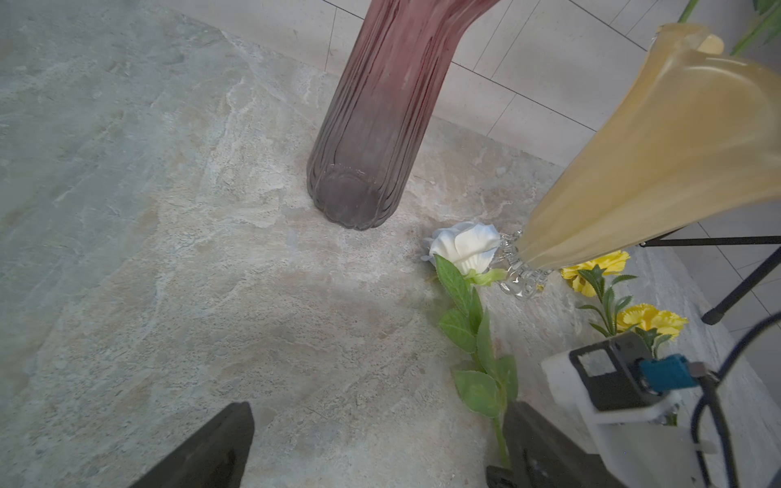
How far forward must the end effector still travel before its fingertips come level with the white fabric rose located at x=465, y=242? ~19.7 cm.
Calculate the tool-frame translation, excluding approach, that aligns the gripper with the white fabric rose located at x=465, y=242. 8.8 cm right and 3.2 cm down.
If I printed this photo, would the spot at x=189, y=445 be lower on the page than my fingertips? Yes.
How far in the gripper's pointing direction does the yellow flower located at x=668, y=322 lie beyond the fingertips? ~18.1 cm.
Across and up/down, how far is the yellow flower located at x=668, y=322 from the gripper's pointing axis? 32.7 cm right and 11.7 cm down.
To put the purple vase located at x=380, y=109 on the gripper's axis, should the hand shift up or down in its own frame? Up.
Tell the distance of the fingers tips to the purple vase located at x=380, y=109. ~18.3 cm.
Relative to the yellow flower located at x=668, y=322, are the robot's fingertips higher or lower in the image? Lower.
